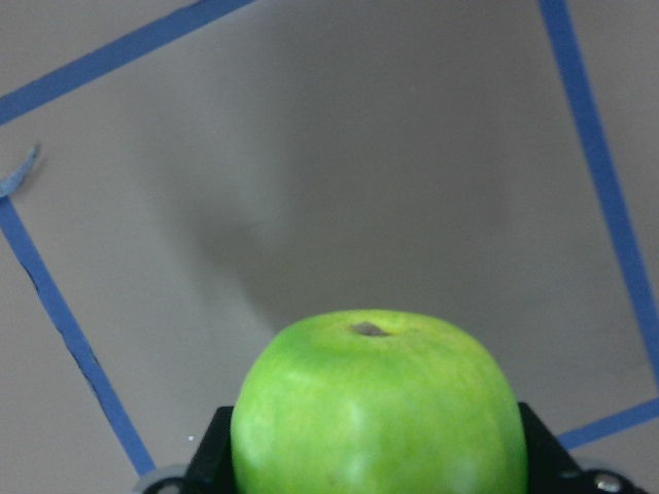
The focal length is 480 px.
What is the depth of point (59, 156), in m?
0.20
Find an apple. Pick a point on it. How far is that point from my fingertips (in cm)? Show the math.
Where the fingertips would meet: at (369, 420), depth ≈ 16.0 cm
Apple: at (365, 401), depth ≈ 12.6 cm
Forward = object depth - fingertip depth = 12.6 - 16.0 = -3.4 cm
Right of the fingertips ≈ -0.4 cm
Down from the fingertips ≈ -1.7 cm
Distance = sqrt(forward^2 + right^2 + down^2) = sqrt((-3.4)^2 + (-0.4)^2 + (-1.7)^2) = 3.8 cm
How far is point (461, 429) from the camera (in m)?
0.12
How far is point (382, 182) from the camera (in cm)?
20.8
